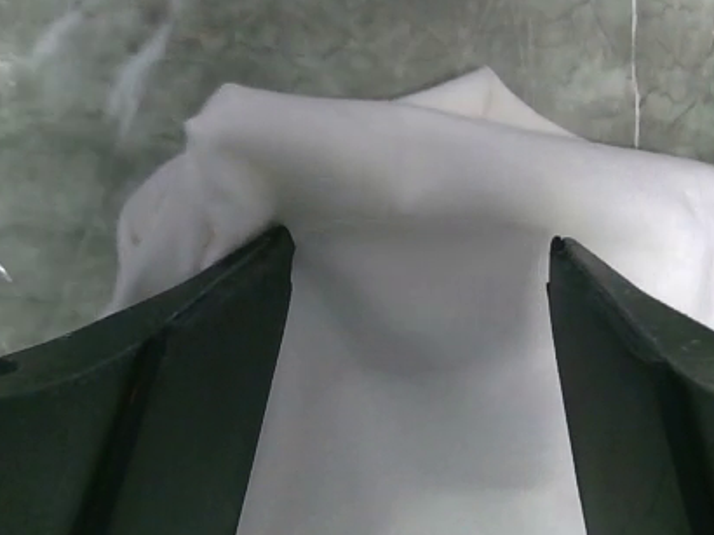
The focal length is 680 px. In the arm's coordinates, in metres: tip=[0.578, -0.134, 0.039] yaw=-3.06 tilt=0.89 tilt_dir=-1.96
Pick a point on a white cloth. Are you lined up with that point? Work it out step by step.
White cloth: at (415, 455)
Spot straight below the gripper: (396, 241)
Gap right in the image: about 0.007 m
Gap up in the image: about -0.057 m
Image right, in the arm's axes = (cos(yaw), sin(yaw)) = (cos(-3.06), sin(-3.06)) = (-0.997, -0.082)
Image up, in the arm's axes = (-sin(yaw), cos(yaw)) = (0.082, -0.997)
Move = gap right * image right + gap up * image up = 0.007 * (-0.997, -0.082) + (-0.057) * (0.082, -0.997) = (-0.012, 0.056) m
Goal = tip + move = (0.578, -0.134) + (-0.012, 0.056) = (0.566, -0.078) m
Length of the move = sqrt((-0.012)^2 + 0.056^2) = 0.057 m
Lined up (within 0.02 m)? 0.057 >= 0.02, so no
